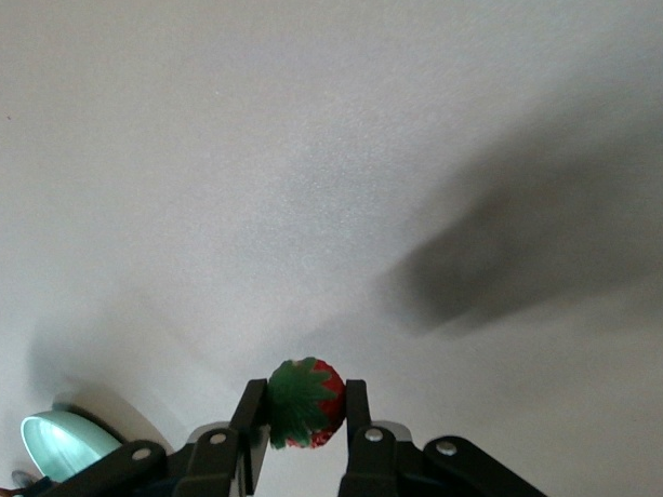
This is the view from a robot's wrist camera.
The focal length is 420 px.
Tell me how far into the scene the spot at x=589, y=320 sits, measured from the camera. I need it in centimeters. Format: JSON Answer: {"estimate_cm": 15.0}
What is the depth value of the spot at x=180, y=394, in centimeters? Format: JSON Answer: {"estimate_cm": 30.7}
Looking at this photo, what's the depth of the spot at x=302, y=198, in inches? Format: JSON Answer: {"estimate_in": 7.2}
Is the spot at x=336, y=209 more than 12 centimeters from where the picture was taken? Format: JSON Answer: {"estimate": true}
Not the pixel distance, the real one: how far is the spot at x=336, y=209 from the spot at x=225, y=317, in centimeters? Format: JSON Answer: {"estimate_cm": 10.8}
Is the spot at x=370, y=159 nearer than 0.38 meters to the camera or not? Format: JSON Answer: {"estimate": true}
